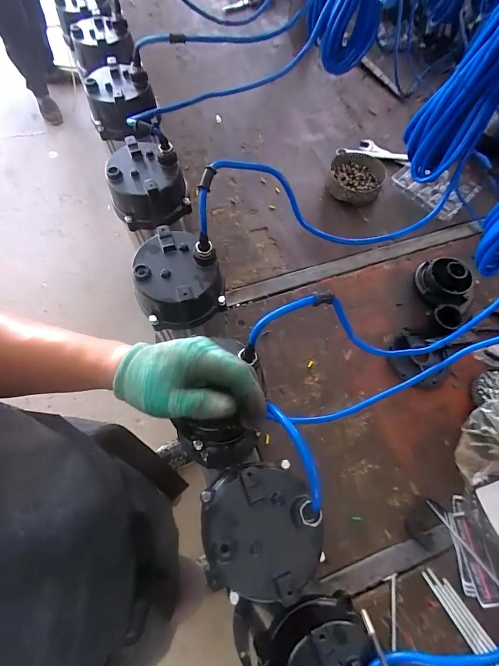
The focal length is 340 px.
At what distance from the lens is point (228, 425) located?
0.362m

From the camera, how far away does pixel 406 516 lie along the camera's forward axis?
551mm

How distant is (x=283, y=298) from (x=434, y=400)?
34.6 cm

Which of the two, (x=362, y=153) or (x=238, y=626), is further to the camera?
(x=362, y=153)

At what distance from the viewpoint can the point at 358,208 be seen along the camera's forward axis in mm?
815

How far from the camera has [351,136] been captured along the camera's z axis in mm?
878

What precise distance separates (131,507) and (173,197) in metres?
0.419

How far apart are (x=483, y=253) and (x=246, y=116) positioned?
2.867 ft

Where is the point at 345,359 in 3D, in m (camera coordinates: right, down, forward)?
(0.188, 0.051, 0.659)

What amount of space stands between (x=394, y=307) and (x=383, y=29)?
898 mm

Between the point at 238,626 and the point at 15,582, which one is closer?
the point at 15,582

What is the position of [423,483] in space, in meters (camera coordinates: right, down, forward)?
(0.290, 0.252, 0.566)

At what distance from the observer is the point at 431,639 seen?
0.497 m

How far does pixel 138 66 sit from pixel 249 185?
333 millimetres

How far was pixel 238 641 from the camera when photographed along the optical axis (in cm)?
47.0

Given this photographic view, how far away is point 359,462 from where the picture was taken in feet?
1.909

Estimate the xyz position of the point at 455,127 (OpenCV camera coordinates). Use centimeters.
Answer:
(24.0, -24.0, 39.6)

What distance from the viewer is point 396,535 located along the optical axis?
1.774 ft

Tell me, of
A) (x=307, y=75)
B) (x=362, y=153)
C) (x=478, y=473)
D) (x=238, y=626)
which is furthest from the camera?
(x=307, y=75)

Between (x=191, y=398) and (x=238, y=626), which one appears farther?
(x=238, y=626)

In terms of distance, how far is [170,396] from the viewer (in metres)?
0.292

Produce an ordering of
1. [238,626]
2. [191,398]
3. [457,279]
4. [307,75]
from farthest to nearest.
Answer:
[307,75], [457,279], [238,626], [191,398]

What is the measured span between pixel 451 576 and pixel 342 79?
119.3 centimetres
